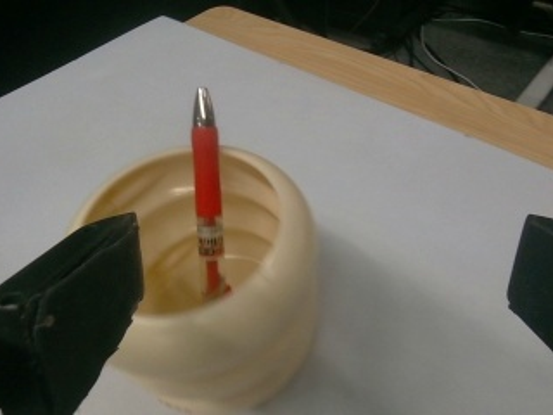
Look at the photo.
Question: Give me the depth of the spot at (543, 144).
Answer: approximately 32.0 cm

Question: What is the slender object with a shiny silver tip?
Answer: It is a red pen.

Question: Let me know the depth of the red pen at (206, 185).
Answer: approximately 16.1 cm

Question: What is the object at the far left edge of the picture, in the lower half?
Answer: It is a dark finger of the gripper.

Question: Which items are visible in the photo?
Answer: A pen, a cream container, gripper fingers, a table with a white surface, and cables.

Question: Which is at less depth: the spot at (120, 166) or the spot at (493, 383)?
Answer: the spot at (493, 383)

